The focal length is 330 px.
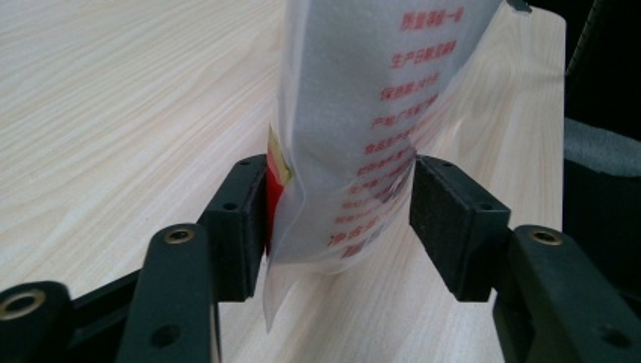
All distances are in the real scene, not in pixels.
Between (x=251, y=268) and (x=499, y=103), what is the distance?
0.26m

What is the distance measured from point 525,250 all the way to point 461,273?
0.057ft

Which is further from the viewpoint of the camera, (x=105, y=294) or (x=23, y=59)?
(x=23, y=59)

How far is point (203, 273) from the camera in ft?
0.20

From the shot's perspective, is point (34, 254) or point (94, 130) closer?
point (34, 254)

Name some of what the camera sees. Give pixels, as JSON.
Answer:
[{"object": "bag", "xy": [378, 99]}]

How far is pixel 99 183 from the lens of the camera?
17.9 centimetres

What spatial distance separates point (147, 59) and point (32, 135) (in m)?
0.10

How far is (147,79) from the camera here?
0.24m

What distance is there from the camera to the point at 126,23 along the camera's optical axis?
29.7cm

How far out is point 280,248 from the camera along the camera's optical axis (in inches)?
3.79

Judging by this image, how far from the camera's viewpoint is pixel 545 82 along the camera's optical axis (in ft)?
0.98

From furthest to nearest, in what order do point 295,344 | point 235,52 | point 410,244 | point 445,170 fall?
point 235,52
point 410,244
point 295,344
point 445,170

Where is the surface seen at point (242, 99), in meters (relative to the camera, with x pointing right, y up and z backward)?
(-0.057, 0.060, -0.239)

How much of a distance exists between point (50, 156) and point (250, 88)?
0.13 metres

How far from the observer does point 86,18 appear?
0.970ft

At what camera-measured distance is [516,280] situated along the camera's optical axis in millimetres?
70

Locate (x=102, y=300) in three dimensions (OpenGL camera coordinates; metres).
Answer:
(-0.043, -0.023, -0.064)
